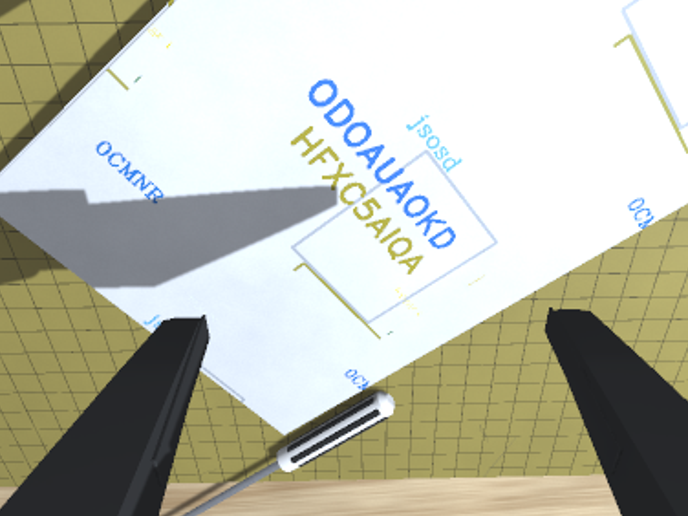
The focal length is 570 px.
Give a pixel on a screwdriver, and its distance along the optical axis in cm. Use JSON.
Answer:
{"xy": [311, 445], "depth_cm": 25.8}

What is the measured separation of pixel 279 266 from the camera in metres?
0.200

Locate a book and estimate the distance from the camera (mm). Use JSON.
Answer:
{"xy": [405, 105], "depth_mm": 169}

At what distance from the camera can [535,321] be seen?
232 mm

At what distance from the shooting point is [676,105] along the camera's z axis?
167mm

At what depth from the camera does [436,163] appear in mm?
178

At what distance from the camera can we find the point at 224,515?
30.7 cm

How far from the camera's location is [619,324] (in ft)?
0.761
